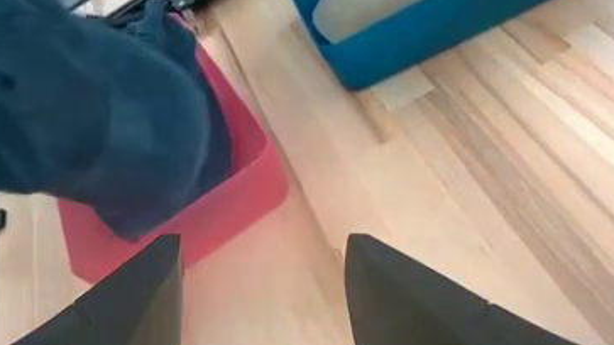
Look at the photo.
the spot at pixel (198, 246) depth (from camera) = 438 mm
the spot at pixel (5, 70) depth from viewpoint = 288 mm
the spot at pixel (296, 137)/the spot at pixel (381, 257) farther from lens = the spot at pixel (296, 137)
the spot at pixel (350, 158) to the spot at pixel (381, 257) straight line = 367 mm
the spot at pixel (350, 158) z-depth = 460 mm
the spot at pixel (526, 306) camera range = 355 mm
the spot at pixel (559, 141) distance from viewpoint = 408 mm
